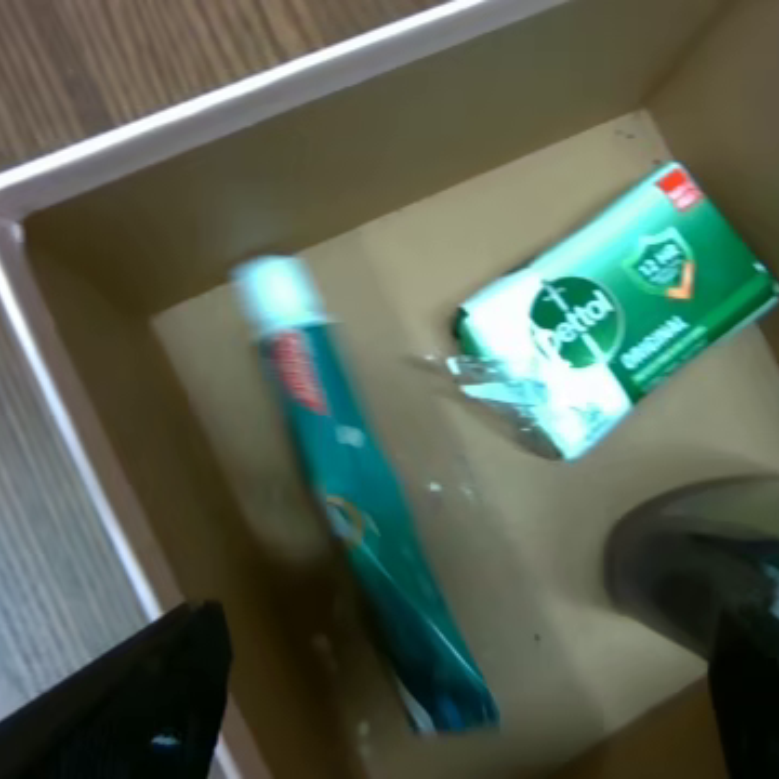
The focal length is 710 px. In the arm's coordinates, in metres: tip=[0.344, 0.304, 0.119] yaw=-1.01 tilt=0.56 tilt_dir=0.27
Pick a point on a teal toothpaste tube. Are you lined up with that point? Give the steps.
Teal toothpaste tube: pixel (351, 477)
Spot straight below the gripper: (394, 548)
Error right in the picture ≈ -0.012 m
Error up in the picture ≈ 0.020 m
Picture right, in the arm's axes = (cos(yaw), sin(yaw)) = (cos(-1.01), sin(-1.01)) = (0.532, -0.847)
Picture up, in the arm's axes = (-sin(yaw), cos(yaw)) = (0.847, 0.532)
Move = error right × picture right + error up × picture up = -0.012 × (0.532, -0.847) + 0.020 × (0.847, 0.532) = (0.011, 0.021) m
Goal = tip + move = (0.344, 0.304) + (0.011, 0.021) = (0.355, 0.325) m
Distance to move = √(0.011² + 0.021²) = 0.024 m
Lined up (within 0.02 m)? 0.024 ≥ 0.02, so no
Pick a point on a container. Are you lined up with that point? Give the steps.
Container: pixel (405, 159)
Spot straight below the gripper: (394, 548)
Error right in the picture ≈ -0.001 m
Error up in the picture ≈ 0.103 m
Picture right, in the arm's axes = (cos(yaw), sin(yaw)) = (cos(-1.01), sin(-1.01)) = (0.532, -0.847)
Picture up, in the arm's axes = (-sin(yaw), cos(yaw)) = (0.847, 0.532)
Move = error right × picture right + error up × picture up = -0.001 × (0.532, -0.847) + 0.103 × (0.847, 0.532) = (0.087, 0.056) m
Goal = tip + move = (0.344, 0.304) + (0.087, 0.056) = (0.431, 0.360) m
Distance to move = √(0.087² + 0.056²) = 0.103 m
Lined up (within 0.02 m)? 0.103 ≥ 0.02, so no
